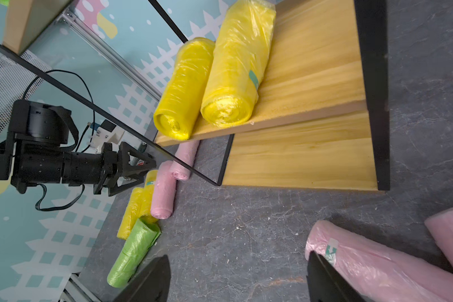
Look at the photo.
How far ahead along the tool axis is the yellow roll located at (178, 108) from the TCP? The fingertips would come level with the yellow roll located at (178, 108) after a forward move of 15.6 cm.
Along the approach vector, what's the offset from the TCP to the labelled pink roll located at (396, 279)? Along where the gripper points, the separation between its tips and the labelled pink roll located at (396, 279) is 5.2 cm.
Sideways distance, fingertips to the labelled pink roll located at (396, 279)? The TCP must translate sideways to align with the labelled pink roll located at (396, 279), by 14.9 cm right.
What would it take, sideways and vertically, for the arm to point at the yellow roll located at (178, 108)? To point right at the yellow roll located at (178, 108), I need to shift 6.7 cm left and 4.4 cm up.
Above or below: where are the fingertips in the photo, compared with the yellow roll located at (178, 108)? The fingertips appear below the yellow roll located at (178, 108) in the photo.
